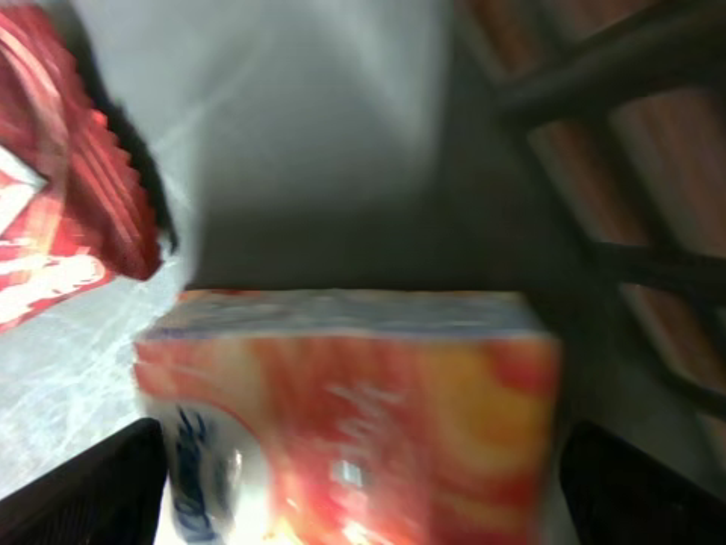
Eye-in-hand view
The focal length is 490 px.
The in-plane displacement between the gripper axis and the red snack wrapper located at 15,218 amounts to 5.8 centimetres to the left and 4.4 centimetres up.
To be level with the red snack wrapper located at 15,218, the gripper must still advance 0.8 centimetres.
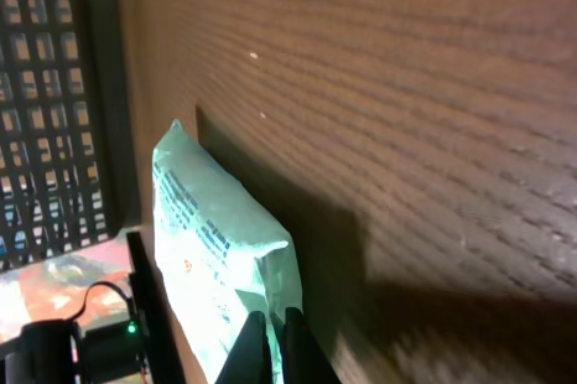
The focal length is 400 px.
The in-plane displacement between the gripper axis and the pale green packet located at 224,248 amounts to 1.1 centimetres to the left and 1.2 centimetres up.
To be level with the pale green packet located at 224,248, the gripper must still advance 2.3 centimetres.
